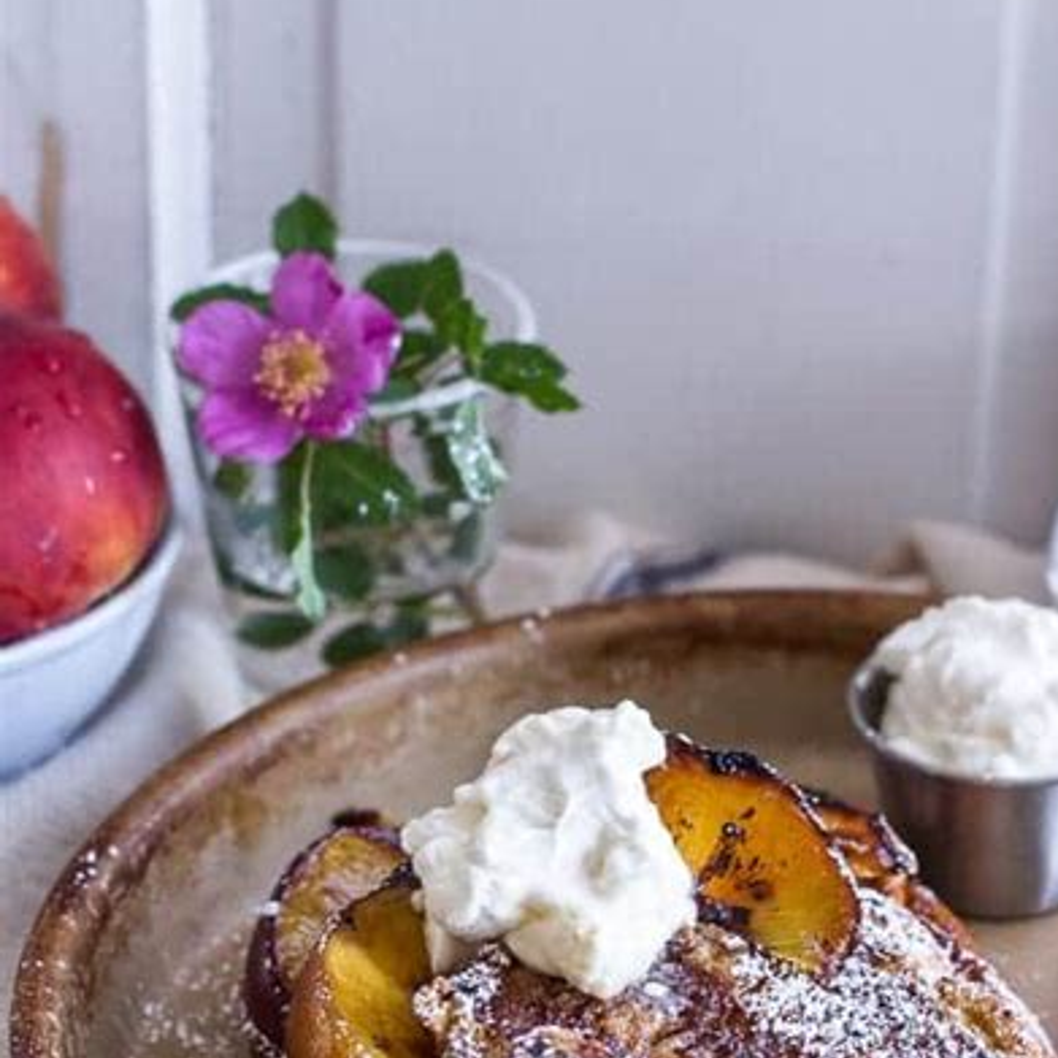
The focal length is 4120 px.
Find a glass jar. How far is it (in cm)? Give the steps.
Position in the image: (388, 545)
Opposite edges: (274, 685), (491, 274)
Span in pixels = √((491 - 274)² + (685 - 274)²) = 465 px
Physical span ≈ 10.4 cm
Distance from the camera = focal length × physical span / span in pixels = 4120 × 10.4 / 465 = 92.1 cm
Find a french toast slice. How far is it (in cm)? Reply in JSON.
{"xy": [731, 1048], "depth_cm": 74.1}
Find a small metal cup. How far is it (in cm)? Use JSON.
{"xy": [1002, 810], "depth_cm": 83.8}
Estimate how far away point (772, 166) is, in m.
0.991
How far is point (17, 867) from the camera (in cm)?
86.0
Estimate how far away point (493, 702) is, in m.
0.904
